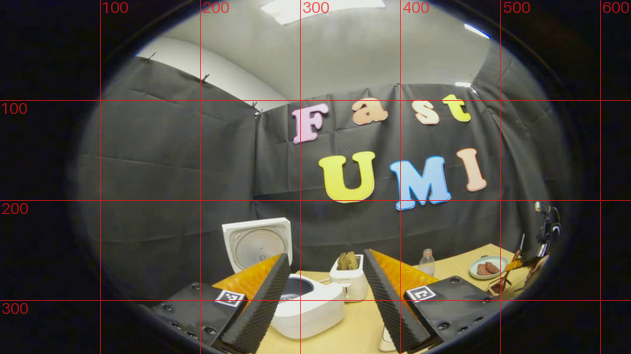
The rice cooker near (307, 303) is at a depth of 27.4 cm.
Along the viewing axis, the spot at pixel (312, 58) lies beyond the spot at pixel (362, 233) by 119.1 cm.
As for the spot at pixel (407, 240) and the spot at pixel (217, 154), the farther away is the spot at pixel (217, 154).
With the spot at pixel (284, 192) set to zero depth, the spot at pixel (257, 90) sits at 137.4 cm.
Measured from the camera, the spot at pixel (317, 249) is 94.0 cm away.
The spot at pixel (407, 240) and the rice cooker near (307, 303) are 72.0 cm apart.
